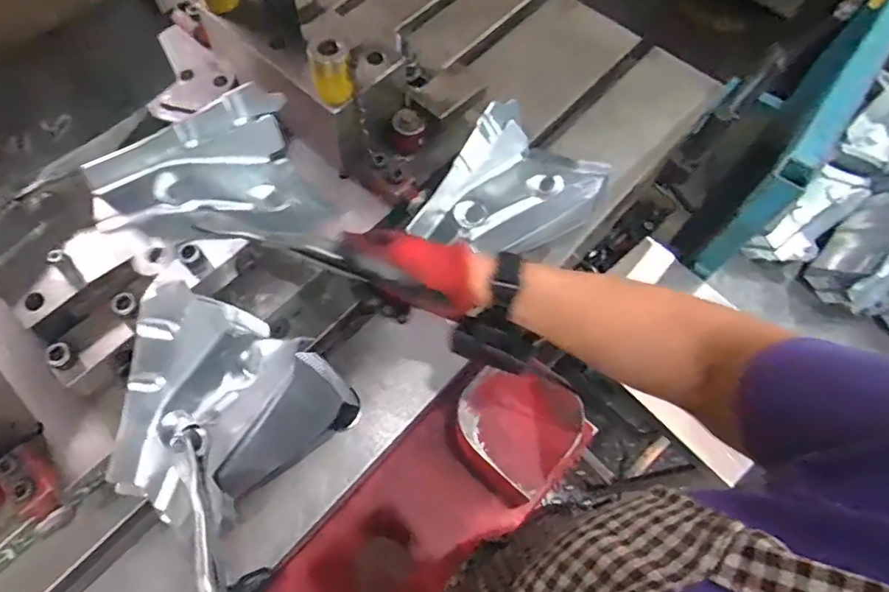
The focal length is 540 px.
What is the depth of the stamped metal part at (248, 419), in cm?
50.2
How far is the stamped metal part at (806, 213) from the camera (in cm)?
109.2
